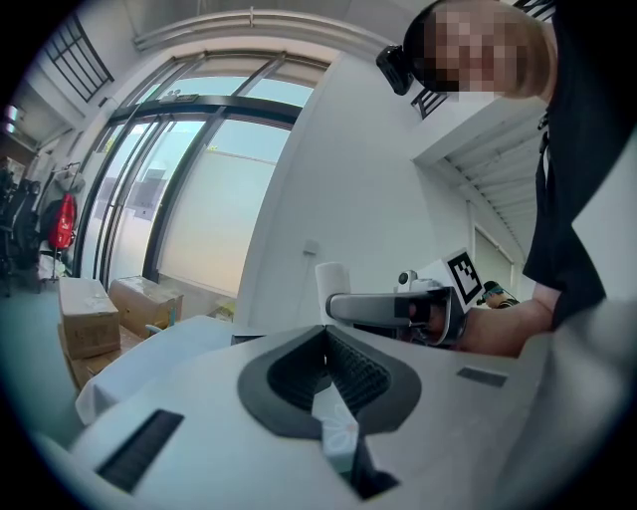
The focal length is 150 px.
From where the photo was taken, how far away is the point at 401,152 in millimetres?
1255

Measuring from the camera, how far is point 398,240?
3.737 ft

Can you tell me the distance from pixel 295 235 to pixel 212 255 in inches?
30.37

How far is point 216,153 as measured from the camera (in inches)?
45.35

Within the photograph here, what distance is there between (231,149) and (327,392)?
6.247 ft

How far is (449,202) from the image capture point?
1.39 metres

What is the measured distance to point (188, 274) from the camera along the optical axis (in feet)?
3.42

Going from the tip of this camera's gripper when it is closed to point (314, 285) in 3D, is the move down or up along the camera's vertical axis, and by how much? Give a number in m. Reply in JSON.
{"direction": "down", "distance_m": 0.149}

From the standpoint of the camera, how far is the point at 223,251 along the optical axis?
1.13m

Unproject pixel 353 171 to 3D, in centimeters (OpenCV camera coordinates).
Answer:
(26.0, -64.9, 108.9)

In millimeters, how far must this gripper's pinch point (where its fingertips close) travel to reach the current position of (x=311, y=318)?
894

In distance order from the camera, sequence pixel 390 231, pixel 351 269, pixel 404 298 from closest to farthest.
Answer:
pixel 404 298 < pixel 351 269 < pixel 390 231

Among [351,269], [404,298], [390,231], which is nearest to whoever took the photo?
[404,298]

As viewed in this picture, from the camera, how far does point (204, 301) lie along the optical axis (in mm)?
1214

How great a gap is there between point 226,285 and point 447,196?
8.054ft

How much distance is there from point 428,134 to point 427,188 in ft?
1.80

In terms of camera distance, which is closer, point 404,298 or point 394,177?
point 404,298

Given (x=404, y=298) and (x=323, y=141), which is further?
(x=323, y=141)

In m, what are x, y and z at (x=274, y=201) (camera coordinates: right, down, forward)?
(-0.299, -0.335, 0.913)

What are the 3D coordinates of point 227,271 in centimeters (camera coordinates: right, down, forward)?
(-77.2, 14.5, 112.3)

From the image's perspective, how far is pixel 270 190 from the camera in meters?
0.91

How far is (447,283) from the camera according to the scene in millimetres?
137

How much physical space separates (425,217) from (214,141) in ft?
7.39

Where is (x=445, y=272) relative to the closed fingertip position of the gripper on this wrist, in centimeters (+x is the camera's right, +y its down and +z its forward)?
(13.3, -3.2, 3.1)

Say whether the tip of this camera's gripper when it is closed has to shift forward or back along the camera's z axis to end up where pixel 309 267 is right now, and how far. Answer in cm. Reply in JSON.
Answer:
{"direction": "forward", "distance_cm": 84.1}

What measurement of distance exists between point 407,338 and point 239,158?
1.71m

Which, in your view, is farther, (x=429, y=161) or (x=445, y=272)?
(x=429, y=161)
